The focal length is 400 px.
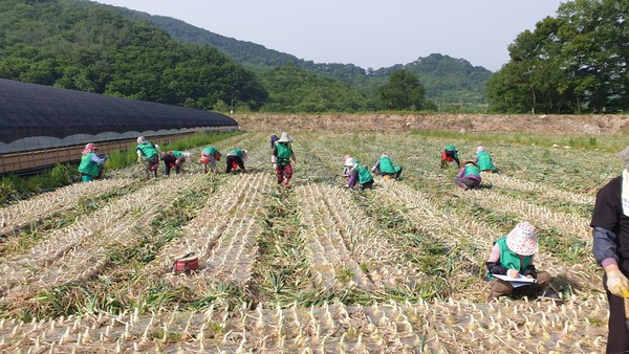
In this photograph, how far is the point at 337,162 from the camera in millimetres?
15898

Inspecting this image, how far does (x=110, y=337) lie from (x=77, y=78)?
6576cm

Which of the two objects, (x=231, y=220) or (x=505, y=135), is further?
(x=505, y=135)

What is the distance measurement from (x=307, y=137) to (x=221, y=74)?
51374 millimetres

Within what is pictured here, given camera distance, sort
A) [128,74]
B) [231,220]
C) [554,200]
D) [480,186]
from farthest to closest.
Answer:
[128,74], [480,186], [554,200], [231,220]

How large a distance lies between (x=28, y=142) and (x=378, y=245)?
10.4 metres

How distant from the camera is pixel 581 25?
51.4 meters

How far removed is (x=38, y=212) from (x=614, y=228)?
8.46 metres

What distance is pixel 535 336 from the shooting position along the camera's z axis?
305 centimetres

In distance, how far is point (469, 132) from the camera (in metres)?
41.0

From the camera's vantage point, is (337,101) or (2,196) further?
(337,101)

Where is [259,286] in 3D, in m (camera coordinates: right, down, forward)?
(-0.60, 1.19, 4.38)

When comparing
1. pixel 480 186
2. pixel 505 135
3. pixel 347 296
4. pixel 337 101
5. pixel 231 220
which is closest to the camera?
pixel 347 296

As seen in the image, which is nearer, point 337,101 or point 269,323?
point 269,323

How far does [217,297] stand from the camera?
12.8ft

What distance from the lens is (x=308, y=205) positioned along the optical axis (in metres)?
7.94

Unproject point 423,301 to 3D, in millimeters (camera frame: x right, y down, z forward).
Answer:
(972, 1113, 3627)

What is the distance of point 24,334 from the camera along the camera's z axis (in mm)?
2982

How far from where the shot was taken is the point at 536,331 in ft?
10.2

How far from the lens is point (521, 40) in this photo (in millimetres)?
55000

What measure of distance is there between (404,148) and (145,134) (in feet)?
45.9

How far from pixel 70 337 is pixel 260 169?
1057 cm

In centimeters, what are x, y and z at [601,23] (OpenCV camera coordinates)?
(3598, -1927, 5078)
